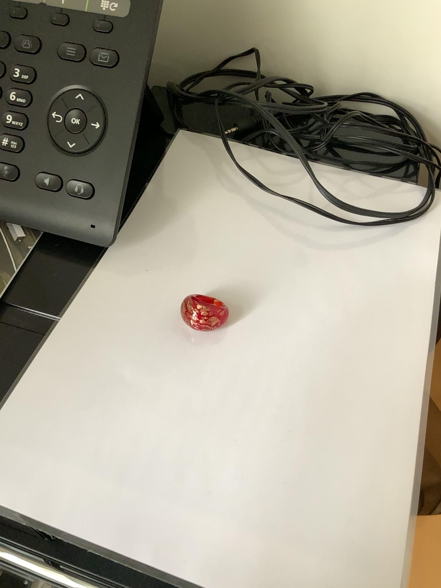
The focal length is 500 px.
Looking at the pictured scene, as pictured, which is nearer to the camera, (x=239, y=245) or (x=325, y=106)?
(x=239, y=245)

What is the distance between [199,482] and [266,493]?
0.11ft

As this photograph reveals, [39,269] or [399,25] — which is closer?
[39,269]

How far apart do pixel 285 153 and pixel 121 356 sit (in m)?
0.19

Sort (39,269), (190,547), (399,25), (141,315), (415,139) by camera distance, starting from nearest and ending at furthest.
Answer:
(190,547) → (141,315) → (39,269) → (399,25) → (415,139)

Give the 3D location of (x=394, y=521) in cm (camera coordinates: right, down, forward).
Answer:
(8, 10, 23)

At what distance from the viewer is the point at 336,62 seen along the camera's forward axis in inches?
16.6

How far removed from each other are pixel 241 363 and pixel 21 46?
0.78 ft

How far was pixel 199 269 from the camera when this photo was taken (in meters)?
0.32

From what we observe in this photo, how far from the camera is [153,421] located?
261 millimetres

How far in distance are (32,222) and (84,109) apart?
9 centimetres

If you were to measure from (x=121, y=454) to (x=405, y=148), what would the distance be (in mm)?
308

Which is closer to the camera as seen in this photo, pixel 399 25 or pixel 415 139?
pixel 399 25

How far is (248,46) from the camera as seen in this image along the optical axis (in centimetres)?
44

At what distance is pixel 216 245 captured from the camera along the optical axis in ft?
1.11

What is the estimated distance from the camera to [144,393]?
0.27 metres

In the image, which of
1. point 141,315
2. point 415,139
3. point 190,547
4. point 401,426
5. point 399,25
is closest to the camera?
point 190,547

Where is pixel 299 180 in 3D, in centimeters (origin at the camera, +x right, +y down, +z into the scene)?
(6, -9, 38)

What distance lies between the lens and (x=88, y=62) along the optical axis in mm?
303

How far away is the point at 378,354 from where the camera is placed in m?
0.28

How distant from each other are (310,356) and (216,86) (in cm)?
31

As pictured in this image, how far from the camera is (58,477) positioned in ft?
0.80

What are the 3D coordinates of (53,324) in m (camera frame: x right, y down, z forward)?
(-0.10, 0.02, 0.30)
